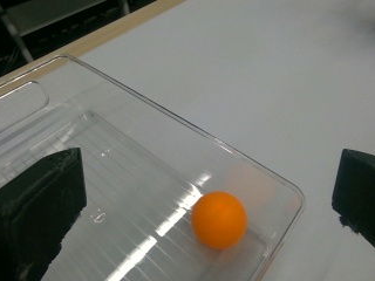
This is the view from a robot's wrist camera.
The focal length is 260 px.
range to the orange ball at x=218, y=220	17.4 cm
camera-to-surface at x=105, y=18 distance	218.4 cm
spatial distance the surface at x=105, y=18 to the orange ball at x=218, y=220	241.3 cm
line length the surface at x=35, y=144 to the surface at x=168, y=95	16.7 cm
